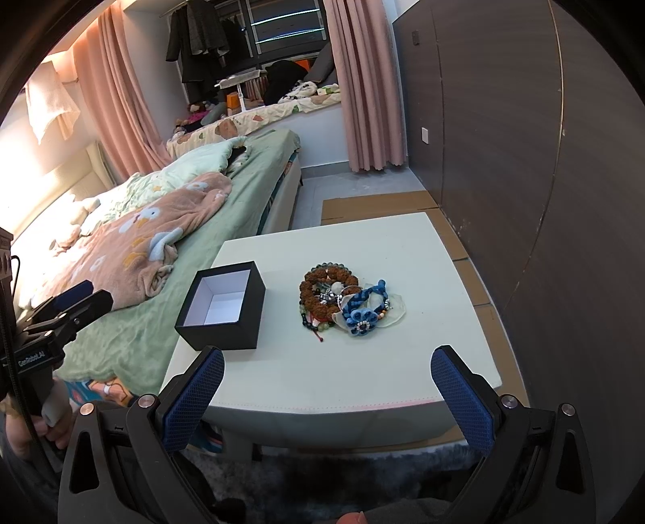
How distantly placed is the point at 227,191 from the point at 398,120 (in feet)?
4.278

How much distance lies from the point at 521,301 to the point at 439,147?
2.873 feet

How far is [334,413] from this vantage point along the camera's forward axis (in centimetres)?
23.5

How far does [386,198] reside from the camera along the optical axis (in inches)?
56.33

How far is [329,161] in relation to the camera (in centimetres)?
179.0

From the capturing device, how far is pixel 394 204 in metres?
1.366

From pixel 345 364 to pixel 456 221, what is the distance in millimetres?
1051

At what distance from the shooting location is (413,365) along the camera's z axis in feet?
0.842

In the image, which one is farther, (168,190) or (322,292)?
(168,190)

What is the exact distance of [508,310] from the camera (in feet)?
2.173

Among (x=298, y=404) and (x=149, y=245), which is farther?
(x=149, y=245)

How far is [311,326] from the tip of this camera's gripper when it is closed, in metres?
0.199

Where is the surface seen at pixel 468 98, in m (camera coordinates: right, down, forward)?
(0.528, -0.661, 0.628)

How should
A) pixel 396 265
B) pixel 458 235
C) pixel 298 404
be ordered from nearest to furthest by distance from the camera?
pixel 298 404 → pixel 396 265 → pixel 458 235

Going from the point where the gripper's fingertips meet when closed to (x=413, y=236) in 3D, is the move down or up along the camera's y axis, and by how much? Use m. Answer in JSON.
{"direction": "up", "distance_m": 0.109}

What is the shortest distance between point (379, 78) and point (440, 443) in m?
1.883

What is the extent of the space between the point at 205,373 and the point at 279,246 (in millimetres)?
403

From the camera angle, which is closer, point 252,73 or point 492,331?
point 492,331

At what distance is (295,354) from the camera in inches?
11.85

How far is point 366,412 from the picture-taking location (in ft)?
0.766

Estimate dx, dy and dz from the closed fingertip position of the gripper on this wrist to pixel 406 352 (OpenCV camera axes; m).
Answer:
(0.093, 0.051, 0.142)

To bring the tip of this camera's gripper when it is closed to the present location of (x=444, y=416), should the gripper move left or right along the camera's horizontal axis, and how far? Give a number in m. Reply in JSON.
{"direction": "right", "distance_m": 0.162}

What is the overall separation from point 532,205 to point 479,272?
0.447 m

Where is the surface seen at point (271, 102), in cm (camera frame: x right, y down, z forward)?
(-43.3, -138.9, 158.6)

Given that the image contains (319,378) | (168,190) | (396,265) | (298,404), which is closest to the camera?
(298,404)

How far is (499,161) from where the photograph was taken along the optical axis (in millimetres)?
589

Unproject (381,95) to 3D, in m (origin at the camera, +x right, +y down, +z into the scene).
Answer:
(0.373, -1.218, 1.306)
